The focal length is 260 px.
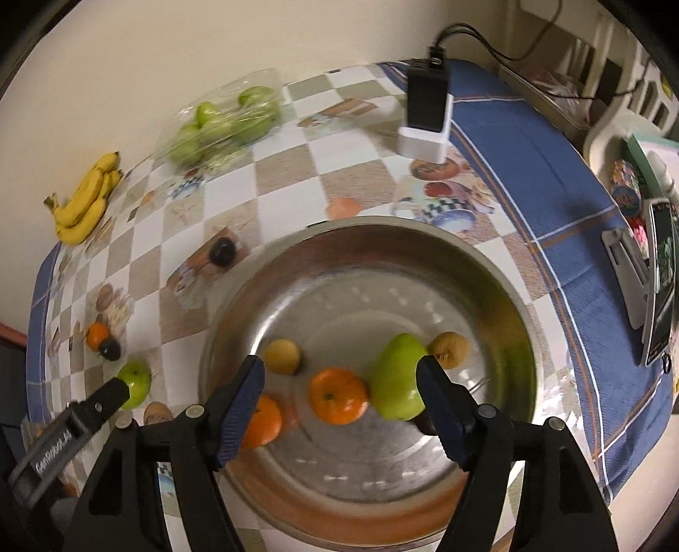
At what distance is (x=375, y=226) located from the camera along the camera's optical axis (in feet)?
0.589

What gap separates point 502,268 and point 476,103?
0.854 ft

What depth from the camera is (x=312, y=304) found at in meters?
0.196

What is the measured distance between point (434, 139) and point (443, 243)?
0.118m

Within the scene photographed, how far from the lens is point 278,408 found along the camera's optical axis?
6.24 inches

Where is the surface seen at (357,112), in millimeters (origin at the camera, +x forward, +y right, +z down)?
(284, 23, -208)

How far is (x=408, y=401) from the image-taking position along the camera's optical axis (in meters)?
0.131

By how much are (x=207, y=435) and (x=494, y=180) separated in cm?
28.8

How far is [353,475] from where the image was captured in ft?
0.474

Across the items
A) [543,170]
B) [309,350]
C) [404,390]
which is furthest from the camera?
[543,170]

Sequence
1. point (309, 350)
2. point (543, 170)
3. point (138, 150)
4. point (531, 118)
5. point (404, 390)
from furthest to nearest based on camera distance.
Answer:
point (138, 150)
point (531, 118)
point (543, 170)
point (309, 350)
point (404, 390)

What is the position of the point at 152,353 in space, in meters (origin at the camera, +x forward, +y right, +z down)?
(0.207, -0.191, 0.076)

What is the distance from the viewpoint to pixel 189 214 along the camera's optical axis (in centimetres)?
26.4

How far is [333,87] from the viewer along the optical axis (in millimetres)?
322

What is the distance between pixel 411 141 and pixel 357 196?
0.259 ft

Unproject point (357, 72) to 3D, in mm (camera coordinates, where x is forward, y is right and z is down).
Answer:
(329, 30, -333)

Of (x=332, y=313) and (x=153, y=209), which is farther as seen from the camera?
(x=153, y=209)

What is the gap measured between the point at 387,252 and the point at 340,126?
7.35 inches

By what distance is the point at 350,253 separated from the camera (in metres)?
0.194

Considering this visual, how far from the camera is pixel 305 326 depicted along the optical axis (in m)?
0.192

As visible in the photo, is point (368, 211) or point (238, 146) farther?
point (238, 146)

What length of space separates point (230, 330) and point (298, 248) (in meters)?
0.078

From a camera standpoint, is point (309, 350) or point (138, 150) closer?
point (309, 350)
